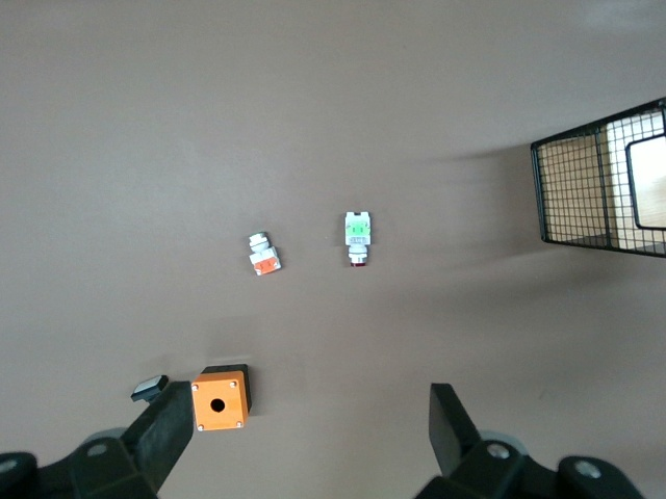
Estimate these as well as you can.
Q: Depth reading at the point at (133, 116)? Round it. Spell it out.
A: twenty-four inches
Q: camera to the point at (6, 139) distance pls
Round it. Spell it out.
A: twenty-five inches
Q: How far is the point at (574, 379) from where the picture was taken? Round it. Spell it out.
A: twenty-six inches
